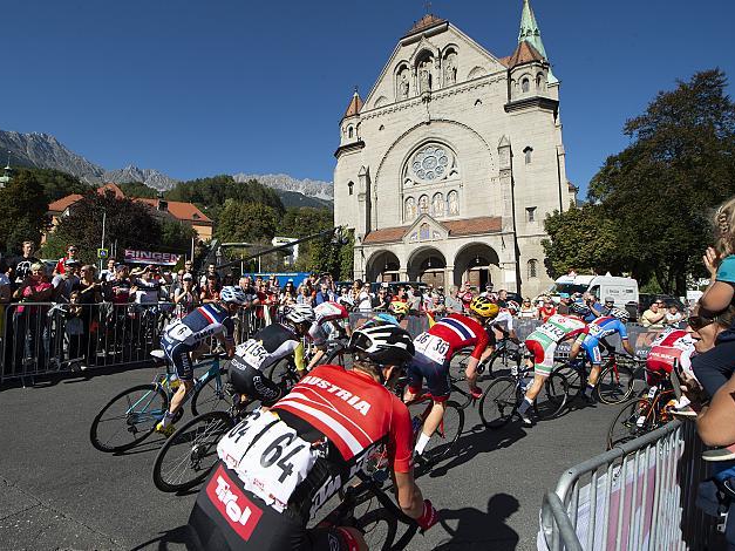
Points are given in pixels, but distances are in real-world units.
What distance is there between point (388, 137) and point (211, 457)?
39490 millimetres

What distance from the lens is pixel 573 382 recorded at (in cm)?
715

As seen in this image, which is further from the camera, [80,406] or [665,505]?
[80,406]

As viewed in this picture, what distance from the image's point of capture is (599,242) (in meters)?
30.1

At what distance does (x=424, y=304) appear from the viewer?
1872cm

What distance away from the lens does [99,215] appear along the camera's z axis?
44835 mm

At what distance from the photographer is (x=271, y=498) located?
172cm

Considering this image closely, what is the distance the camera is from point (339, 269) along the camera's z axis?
41121 mm

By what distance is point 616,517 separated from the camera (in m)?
2.17

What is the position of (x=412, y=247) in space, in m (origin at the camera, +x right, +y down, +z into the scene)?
(3.83, -2.37, 36.04)

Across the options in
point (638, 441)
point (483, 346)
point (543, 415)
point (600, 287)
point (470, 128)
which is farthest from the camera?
point (470, 128)

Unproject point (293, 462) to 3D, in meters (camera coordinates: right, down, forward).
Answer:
(-0.31, 0.78, 1.76)

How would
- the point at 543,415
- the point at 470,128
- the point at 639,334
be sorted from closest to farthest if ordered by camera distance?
the point at 543,415
the point at 639,334
the point at 470,128

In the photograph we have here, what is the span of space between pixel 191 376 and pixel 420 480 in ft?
9.29

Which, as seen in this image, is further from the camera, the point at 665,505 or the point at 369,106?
the point at 369,106

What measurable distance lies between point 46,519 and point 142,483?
2.66 feet

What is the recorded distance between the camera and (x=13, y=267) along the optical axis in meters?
9.45

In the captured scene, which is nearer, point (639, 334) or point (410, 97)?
point (639, 334)

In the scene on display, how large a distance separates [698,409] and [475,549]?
5.78 feet

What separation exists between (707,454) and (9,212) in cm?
6741

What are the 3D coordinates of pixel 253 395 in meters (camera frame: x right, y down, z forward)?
(-1.26, 1.33, 4.65)

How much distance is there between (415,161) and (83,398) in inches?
1433

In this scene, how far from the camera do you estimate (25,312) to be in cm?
753
